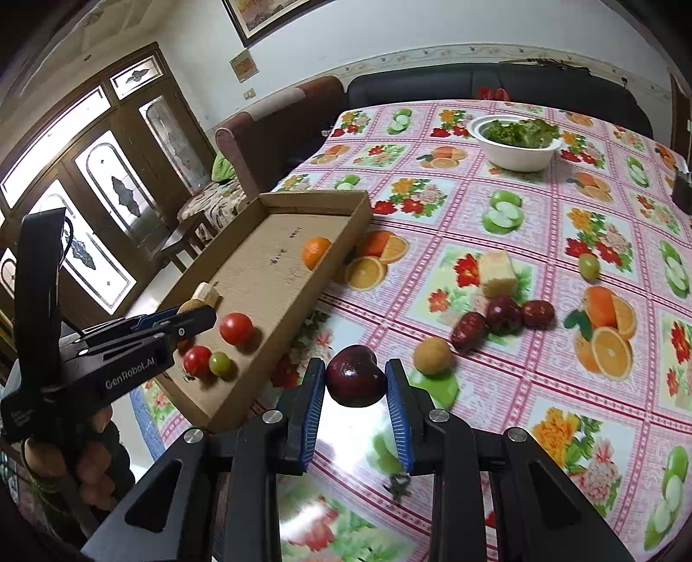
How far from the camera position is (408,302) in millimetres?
229

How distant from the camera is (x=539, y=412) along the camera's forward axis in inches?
5.29

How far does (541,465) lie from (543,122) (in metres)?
0.411

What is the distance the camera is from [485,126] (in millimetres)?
319

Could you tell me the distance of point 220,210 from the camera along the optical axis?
5.591ft

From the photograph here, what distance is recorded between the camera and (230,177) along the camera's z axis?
213.9cm

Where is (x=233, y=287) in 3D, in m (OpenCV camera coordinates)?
(-0.150, -0.013, 0.311)

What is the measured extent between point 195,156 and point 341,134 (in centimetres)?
307.4

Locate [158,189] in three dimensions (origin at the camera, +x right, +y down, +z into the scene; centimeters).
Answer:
(-220.5, -123.1, 223.2)

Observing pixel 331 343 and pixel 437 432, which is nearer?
pixel 437 432

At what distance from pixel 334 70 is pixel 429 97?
0.843 m

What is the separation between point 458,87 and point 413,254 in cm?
136.8

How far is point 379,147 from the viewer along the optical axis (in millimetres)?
459

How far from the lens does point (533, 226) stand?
9.19 inches

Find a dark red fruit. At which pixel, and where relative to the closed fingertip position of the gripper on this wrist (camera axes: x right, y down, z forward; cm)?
(355, 375), offset (0.0, -0.3, -1.6)

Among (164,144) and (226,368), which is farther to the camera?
(164,144)

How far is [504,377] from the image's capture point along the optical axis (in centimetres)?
16.0

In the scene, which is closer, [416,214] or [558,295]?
[558,295]

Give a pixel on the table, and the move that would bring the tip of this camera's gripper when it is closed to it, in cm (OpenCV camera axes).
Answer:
(540,389), offset (12.9, 2.7, 1.5)
